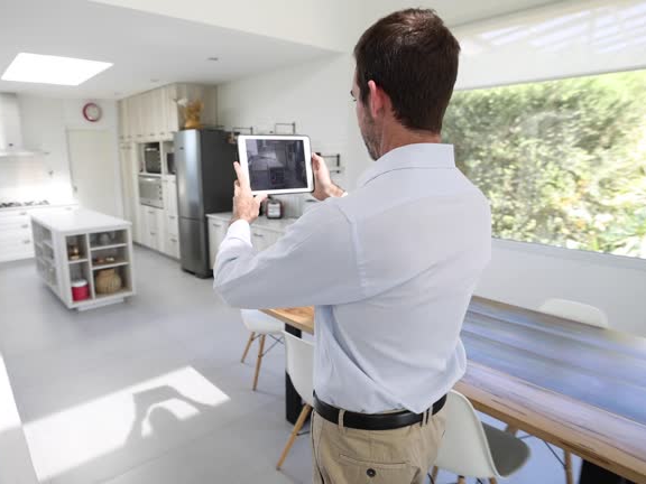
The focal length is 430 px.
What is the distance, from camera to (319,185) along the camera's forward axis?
4.55 ft

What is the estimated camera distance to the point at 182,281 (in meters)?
5.08

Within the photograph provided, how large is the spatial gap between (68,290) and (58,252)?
1.23ft

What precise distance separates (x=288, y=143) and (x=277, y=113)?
10.6ft

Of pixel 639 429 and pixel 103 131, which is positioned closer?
pixel 639 429

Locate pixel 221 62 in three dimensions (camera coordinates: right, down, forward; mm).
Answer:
(-1036, -1827, 4274)

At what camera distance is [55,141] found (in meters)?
6.26

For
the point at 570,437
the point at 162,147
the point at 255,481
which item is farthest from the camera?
the point at 162,147

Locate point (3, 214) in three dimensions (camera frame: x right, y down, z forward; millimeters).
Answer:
(-4421, -381, 5622)

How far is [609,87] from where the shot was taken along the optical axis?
2.83 meters

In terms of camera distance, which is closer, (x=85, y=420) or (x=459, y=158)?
(x=85, y=420)

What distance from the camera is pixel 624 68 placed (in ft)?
8.53

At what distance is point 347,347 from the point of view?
868 mm

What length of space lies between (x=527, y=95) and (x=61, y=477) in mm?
3649

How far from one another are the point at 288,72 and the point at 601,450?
4286 mm

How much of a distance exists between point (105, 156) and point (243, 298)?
716 cm

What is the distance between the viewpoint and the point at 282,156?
5.46 feet

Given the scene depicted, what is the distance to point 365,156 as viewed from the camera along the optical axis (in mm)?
3936

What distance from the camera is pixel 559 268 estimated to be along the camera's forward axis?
9.98 feet

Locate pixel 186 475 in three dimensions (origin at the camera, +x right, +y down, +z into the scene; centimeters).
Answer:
(-65, 111, 198)

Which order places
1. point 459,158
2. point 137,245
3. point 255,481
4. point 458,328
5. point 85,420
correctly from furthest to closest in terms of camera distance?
point 137,245 → point 459,158 → point 85,420 → point 255,481 → point 458,328

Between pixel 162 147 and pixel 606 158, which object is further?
pixel 162 147

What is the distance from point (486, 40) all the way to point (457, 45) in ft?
9.00
